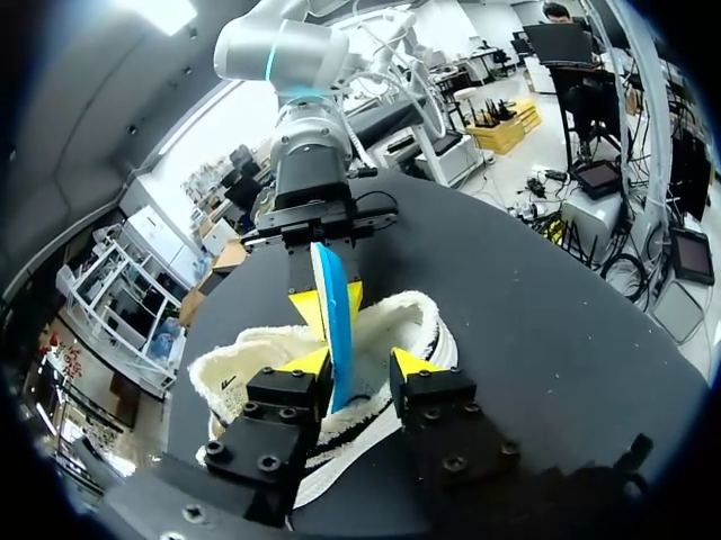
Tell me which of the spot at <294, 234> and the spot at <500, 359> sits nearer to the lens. The closer one is the spot at <500, 359>.
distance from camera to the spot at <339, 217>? It's 18 centimetres away.
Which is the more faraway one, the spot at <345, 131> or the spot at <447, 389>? That would be the spot at <345, 131>.
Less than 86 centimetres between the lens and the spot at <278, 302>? Yes
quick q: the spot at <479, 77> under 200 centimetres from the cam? No
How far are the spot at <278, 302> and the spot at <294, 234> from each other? I get 20 centimetres.
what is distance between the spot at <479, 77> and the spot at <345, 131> They're about 626 centimetres apart.
